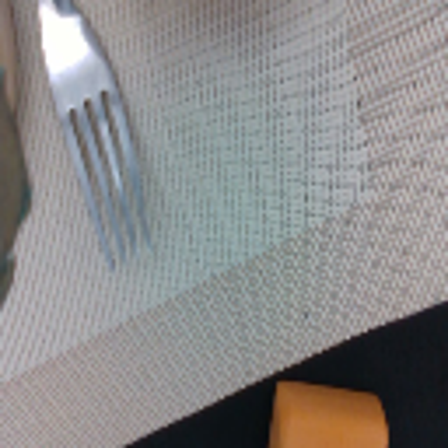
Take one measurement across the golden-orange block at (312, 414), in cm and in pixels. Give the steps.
Real size ≈ 4.5 cm
Endpoints: (274, 414), (383, 414)
Size in pixels = 383 - 274 = 109 px
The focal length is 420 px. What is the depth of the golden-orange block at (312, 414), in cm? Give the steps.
Depth = focal length * real size / size in pixels = 420 * 4.5 / 109 = 17.3 cm
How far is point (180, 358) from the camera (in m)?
0.196
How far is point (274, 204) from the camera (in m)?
0.184
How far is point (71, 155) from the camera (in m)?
0.186
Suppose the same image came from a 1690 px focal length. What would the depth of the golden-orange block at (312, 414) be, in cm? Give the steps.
Depth = focal length * real size / size in pixels = 1690 * 4.5 / 109 = 69.8 cm
